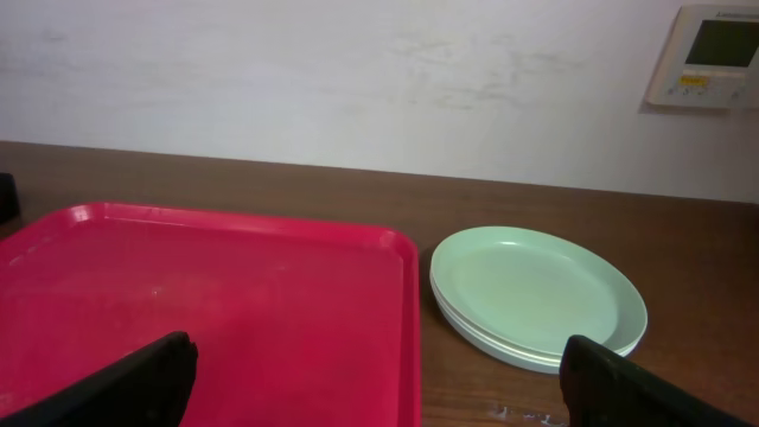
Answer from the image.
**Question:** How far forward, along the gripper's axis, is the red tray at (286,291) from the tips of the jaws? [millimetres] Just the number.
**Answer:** 226

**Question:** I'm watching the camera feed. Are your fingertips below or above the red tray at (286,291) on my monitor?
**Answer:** below

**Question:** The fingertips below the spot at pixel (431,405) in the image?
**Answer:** no

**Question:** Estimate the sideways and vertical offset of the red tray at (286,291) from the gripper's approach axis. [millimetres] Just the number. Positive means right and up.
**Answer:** -86, -147

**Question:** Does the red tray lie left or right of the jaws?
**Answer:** left

